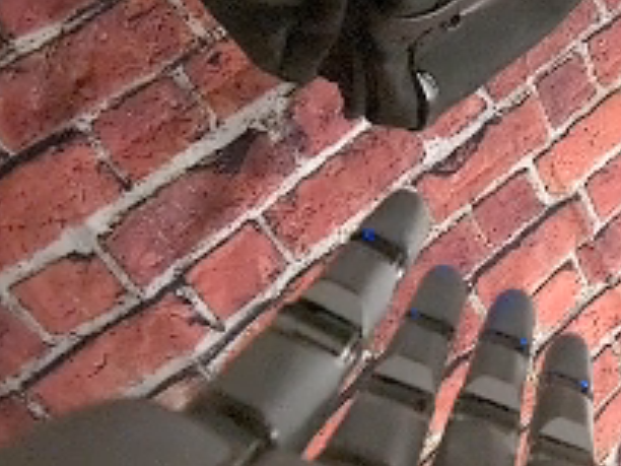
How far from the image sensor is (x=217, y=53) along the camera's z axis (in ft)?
2.442

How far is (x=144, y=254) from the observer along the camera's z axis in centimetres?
72.0

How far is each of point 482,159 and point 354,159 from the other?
15.6 cm

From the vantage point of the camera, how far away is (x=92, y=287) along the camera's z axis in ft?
2.373

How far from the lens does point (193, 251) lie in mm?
731

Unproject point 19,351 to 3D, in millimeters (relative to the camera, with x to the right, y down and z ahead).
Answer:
(-247, 107, 745)

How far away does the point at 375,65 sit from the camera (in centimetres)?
35.0

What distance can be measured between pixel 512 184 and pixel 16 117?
483mm

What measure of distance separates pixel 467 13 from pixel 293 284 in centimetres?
45.9

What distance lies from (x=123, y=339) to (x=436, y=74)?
457 millimetres

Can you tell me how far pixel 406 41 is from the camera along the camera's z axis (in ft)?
1.089

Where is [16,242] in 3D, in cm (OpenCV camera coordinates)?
(-23.3, 1.5, 71.6)

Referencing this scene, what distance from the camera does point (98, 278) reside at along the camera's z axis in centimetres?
72.1

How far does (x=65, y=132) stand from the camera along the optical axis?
712mm

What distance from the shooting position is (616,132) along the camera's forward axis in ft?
2.782

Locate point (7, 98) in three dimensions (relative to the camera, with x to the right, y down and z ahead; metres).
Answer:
(-0.228, -0.094, 0.703)
